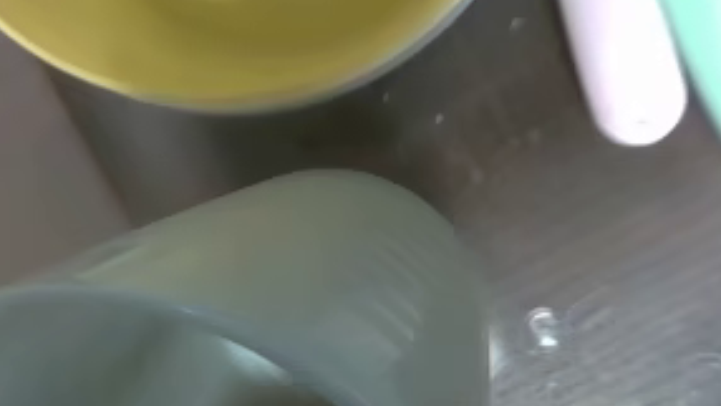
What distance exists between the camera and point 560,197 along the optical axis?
199mm

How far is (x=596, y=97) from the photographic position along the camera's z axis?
0.629 ft

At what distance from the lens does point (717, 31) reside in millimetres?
180

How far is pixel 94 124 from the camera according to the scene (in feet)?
0.736

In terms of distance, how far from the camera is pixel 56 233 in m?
0.227

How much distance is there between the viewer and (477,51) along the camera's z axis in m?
0.203

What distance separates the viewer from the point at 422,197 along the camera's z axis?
0.676 ft

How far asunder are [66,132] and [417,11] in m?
0.117

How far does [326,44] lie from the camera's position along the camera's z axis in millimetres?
172

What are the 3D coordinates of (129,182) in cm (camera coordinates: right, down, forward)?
(-5.9, -0.5, 22.3)

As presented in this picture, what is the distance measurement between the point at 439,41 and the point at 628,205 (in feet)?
0.202

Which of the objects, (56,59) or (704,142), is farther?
(704,142)

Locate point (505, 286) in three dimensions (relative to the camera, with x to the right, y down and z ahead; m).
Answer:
(0.037, 0.021, 0.202)

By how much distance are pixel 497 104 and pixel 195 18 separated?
72 mm

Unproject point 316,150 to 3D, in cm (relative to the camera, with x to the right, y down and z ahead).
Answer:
(-1.0, -1.3, 21.2)

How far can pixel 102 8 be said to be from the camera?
0.177 meters

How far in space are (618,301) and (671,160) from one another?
3.7 cm
